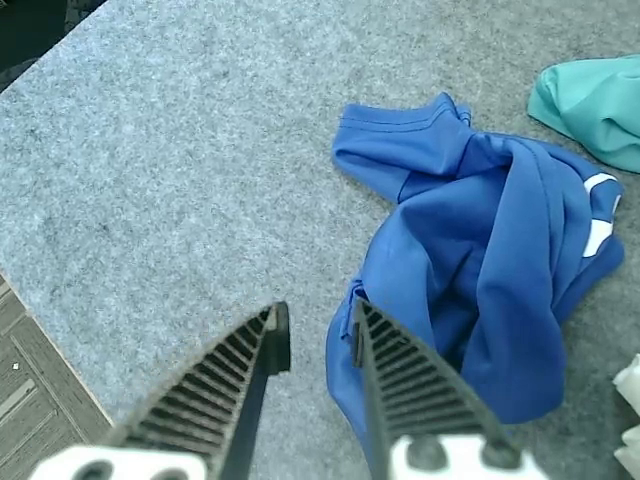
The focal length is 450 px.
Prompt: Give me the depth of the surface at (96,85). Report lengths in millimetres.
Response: Maybe 356 mm.

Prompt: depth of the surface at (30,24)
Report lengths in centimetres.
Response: Approximately 68.6 cm.

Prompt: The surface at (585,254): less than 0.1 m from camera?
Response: no

